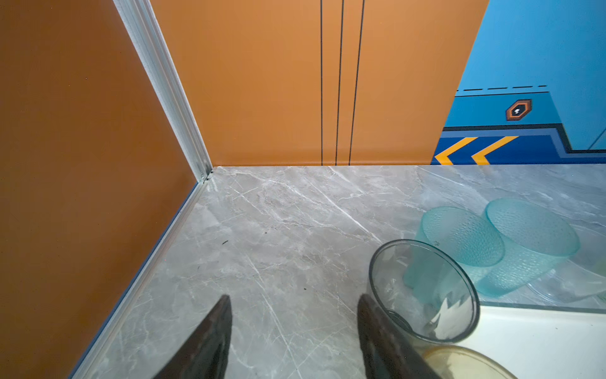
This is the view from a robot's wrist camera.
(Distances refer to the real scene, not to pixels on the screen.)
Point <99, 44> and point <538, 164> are 35.3 inches apart.
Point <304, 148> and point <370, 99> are 7.4 inches apart.
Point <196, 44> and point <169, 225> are 14.5 inches apart.
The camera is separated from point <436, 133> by 19.6 inches.
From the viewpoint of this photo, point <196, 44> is 17.3 inches away.
